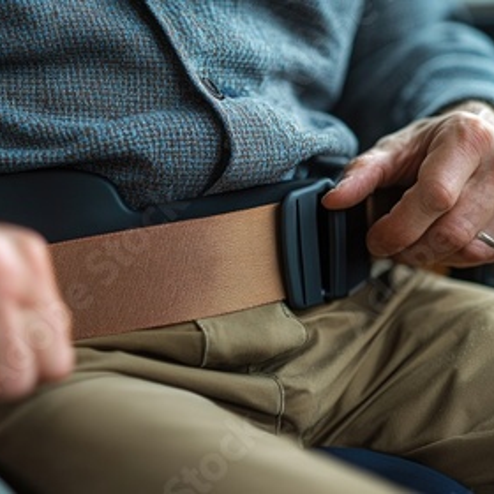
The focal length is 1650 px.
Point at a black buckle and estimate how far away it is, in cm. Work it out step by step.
Pixel: (320, 247)
Edge pixels: (314, 180), (325, 300)
Apparent span = √((325 - 314)² + (300 - 180)²) = 121 px
Real span ≈ 6.0 cm
Distance = focal length × real span / apparent span = 1650 × 6.0 / 121 = 81.8 cm
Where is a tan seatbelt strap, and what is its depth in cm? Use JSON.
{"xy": [152, 279], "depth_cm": 76.7}
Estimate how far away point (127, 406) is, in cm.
69.2
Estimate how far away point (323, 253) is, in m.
0.837
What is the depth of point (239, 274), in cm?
79.1
